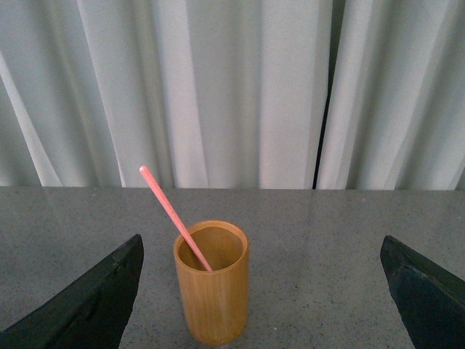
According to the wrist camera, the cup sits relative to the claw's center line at 7.1 inches down.
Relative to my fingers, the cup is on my left.
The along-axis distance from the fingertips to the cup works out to 4.6 inches.
